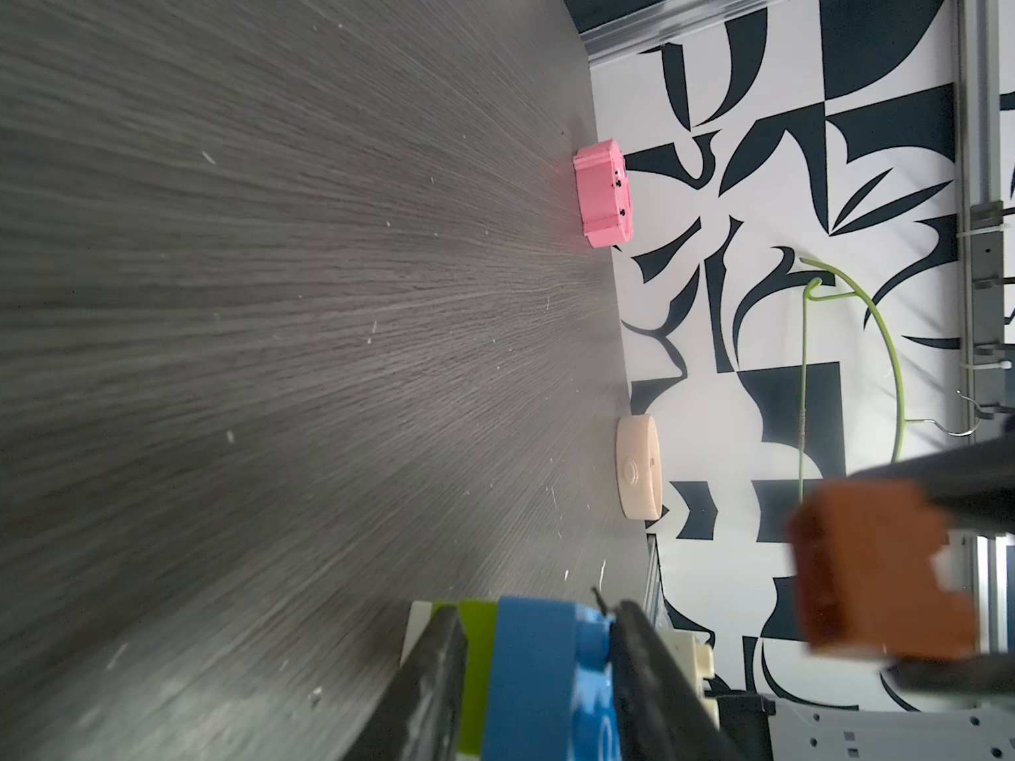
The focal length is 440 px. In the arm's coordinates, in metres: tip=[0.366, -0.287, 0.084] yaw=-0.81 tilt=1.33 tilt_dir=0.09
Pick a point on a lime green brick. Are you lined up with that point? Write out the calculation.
Lime green brick: at (476, 610)
Where the gripper would land, going straight down: (304, 620)
Error right in the picture ≈ -0.006 m (measured in the arm's xy plane; from this camera angle, the point appears right of the landing spot)
Error up in the picture ≈ 0.003 m
Picture right, in the arm's axes = (cos(yaw), sin(yaw)) = (cos(-0.81), sin(-0.81)) = (0.689, -0.724)
Picture up, in the arm's axes = (-sin(yaw), cos(yaw)) = (0.724, 0.689)
Move = error right × picture right + error up × picture up = -0.006 × (0.689, -0.724) + 0.003 × (0.724, 0.689) = (-0.002, 0.006) m
Goal = tip + move = (0.366, -0.287) + (-0.002, 0.006) = (0.364, -0.281) m
Length of the move = √((-0.002)² + 0.006²) = 0.006 m
Lined up (within 0.02 m)? 0.006 < 0.02, so yes
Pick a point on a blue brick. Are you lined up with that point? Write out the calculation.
Blue brick: at (550, 725)
Where the gripper would land, going straight down: (304, 620)
Error right in the picture ≈ -0.009 m (measured in the arm's xy plane; from this camera angle, the point appears right of the landing spot)
Error up in the picture ≈ -0.014 m
Picture right, in the arm's axes = (cos(yaw), sin(yaw)) = (cos(-0.81), sin(-0.81)) = (0.689, -0.724)
Picture up, in the arm's axes = (-sin(yaw), cos(yaw)) = (0.724, 0.689)
Move = error right × picture right + error up × picture up = -0.009 × (0.689, -0.724) + (-0.014) × (0.724, 0.689) = (-0.016, -0.003) m
Goal = tip + move = (0.366, -0.287) + (-0.016, -0.003) = (0.350, -0.290) m
Length of the move = √((-0.016)² + (-0.003)²) = 0.016 m
Lined up (within 0.02 m)? 0.016 < 0.02, so yes
